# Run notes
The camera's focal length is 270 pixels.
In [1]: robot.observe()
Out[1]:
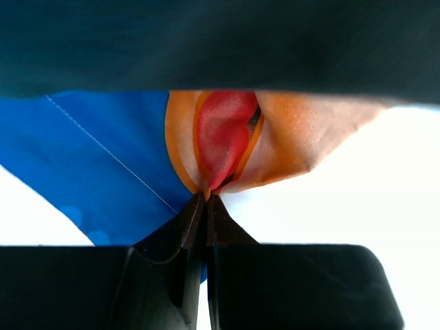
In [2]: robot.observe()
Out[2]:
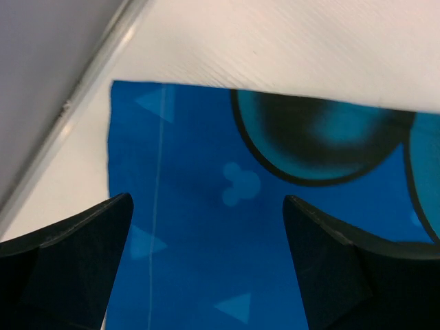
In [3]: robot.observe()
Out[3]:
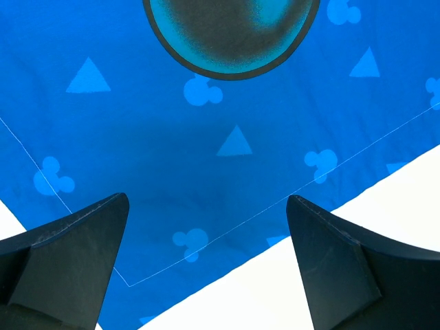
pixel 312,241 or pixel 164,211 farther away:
pixel 164,211
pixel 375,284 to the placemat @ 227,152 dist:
20 cm
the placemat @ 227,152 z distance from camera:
26 cm
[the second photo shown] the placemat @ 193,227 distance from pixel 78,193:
11 cm
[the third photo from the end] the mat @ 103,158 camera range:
15 cm
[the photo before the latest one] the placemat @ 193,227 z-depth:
23 cm
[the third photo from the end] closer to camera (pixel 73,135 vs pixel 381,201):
pixel 73,135
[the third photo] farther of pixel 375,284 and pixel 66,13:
pixel 66,13
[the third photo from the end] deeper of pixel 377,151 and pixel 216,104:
pixel 377,151
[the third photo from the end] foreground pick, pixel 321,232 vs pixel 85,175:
pixel 85,175
